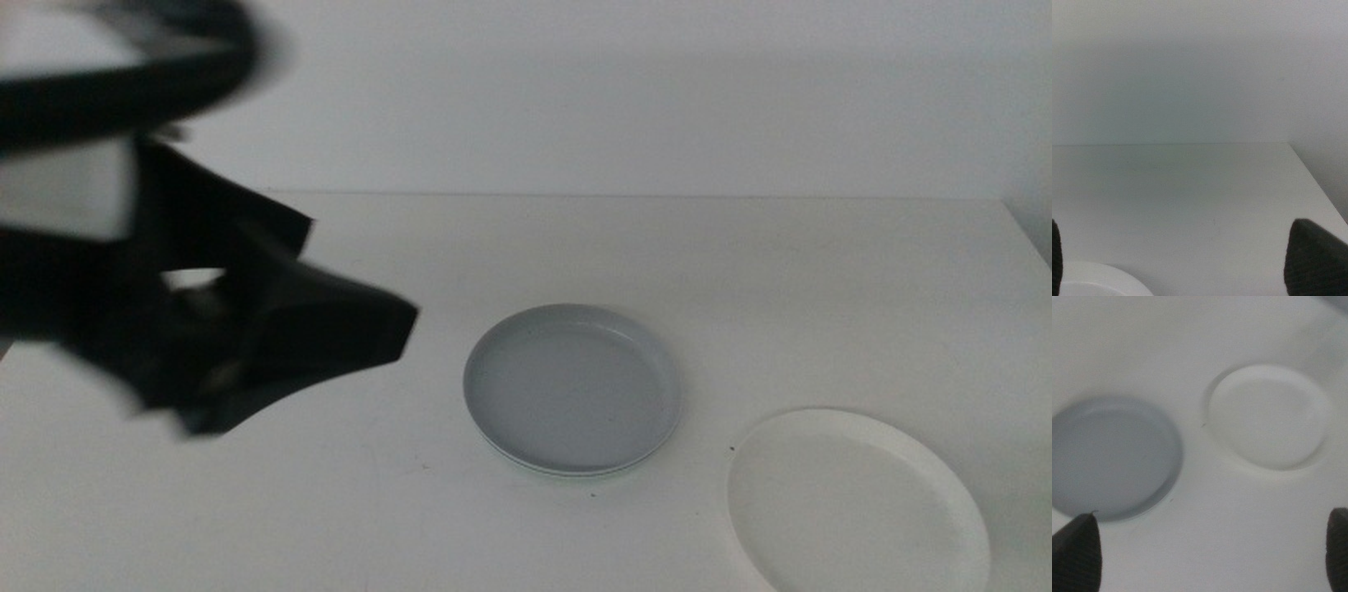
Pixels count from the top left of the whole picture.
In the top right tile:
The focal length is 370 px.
Must the jaws be moved left so they line up with the white bowl at 1101,282? Answer: yes
Compute the distance along the gripper's forward axis from the finger tips to the white bowl at 1101,282. (Unit: millimeters) Answer: 193 millimeters forward.
